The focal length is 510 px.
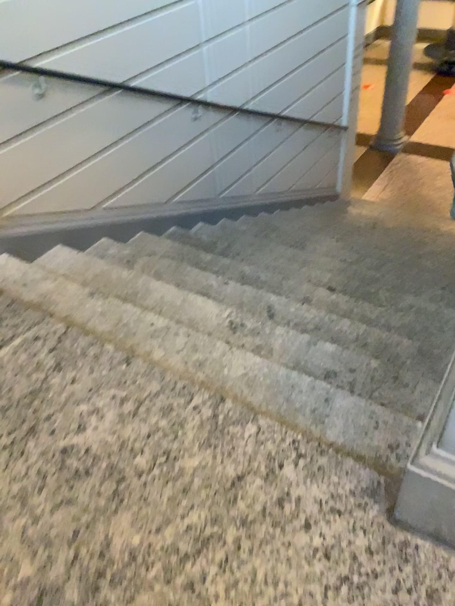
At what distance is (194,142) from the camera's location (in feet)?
12.7

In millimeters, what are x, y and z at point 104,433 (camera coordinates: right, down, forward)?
(-378, 424, 1565)

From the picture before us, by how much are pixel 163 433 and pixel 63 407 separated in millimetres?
359

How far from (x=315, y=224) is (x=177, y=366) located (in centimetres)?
346

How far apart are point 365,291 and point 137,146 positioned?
1752 millimetres

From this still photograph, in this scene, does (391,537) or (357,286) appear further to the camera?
(357,286)

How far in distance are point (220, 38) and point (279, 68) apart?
3.55 feet

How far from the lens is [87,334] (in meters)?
1.98

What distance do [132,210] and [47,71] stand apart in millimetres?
1082

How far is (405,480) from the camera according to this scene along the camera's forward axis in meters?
1.17

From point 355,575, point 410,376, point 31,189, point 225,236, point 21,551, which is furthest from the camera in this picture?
point 225,236

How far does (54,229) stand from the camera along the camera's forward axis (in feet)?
9.63

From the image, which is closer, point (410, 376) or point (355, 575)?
point (355, 575)

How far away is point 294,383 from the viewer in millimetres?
1862

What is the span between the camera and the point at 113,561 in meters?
1.27

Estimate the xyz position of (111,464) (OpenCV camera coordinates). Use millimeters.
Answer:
(-338, 493, 1485)

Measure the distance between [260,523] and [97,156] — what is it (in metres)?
2.43

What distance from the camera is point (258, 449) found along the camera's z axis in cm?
147

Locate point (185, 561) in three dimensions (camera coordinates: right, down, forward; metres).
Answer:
(-0.10, 0.66, 1.26)

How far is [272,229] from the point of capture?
4.40 metres

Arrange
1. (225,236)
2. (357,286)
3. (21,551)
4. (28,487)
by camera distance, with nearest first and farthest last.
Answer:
(21,551) → (28,487) → (357,286) → (225,236)

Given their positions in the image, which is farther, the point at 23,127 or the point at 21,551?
the point at 23,127

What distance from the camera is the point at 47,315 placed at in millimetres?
2162
